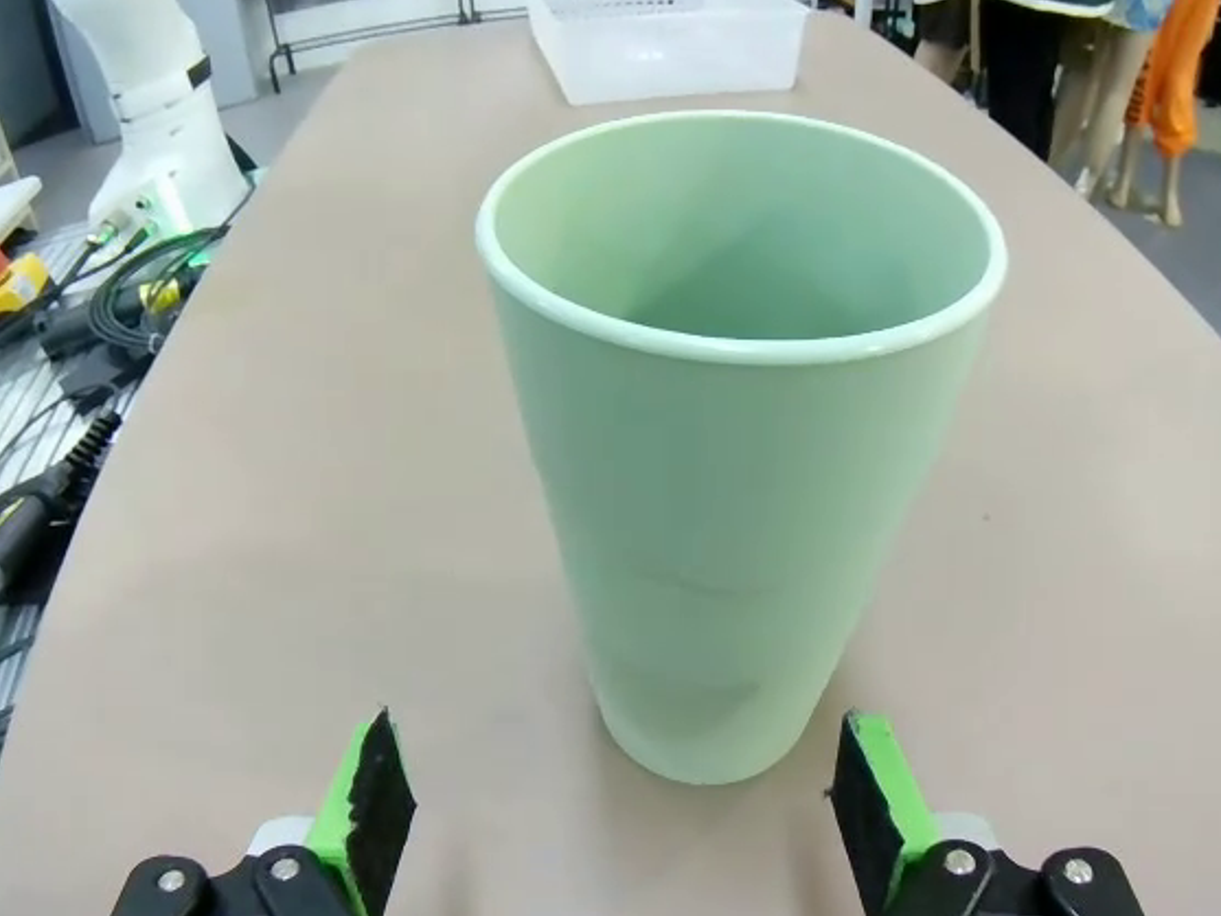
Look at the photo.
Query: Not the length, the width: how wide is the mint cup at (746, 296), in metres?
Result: About 0.074 m.
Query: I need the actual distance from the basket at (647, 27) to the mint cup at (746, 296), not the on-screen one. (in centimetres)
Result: About 46.0 cm.
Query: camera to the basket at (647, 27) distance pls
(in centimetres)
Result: About 52.2 cm.
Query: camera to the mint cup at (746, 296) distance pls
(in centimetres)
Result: About 17.3 cm.
